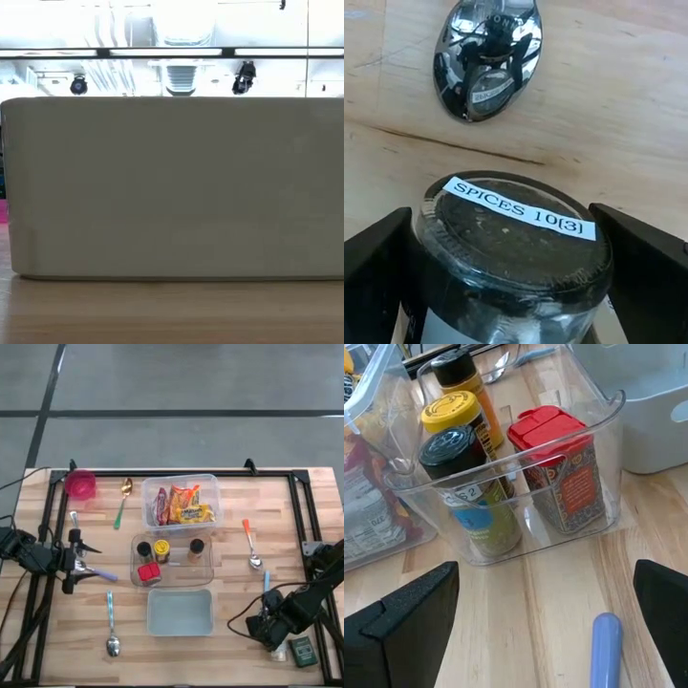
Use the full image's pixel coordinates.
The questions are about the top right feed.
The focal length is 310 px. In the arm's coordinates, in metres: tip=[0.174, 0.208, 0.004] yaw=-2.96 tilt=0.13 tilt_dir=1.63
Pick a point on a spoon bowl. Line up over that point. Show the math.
Spoon bowl: pixel (488, 57)
Going straight down, the gripper lands at: (504, 199)
Offset right in the picture ≈ -0.008 m
Offset up in the picture ≈ 0.053 m
Picture right, in the arm's axes = (cos(yaw), sin(yaw)) = (cos(-2.96), sin(-2.96)) = (-0.984, -0.181)
Picture up, in the arm's axes = (-sin(yaw), cos(yaw)) = (0.181, -0.984)
Move = offset right × picture right + offset up × picture up = -0.008 × (-0.984, -0.181) + 0.053 × (0.181, -0.984) = (0.017, -0.051) m
Target = tip + move = (0.174, 0.208) + (0.017, -0.051) = (0.191, 0.157) m
Distance to move = √(0.017² + (-0.051)²) = 0.054 m
Lined up already (within 0.02 m)? 0.054 ≥ 0.02, so no
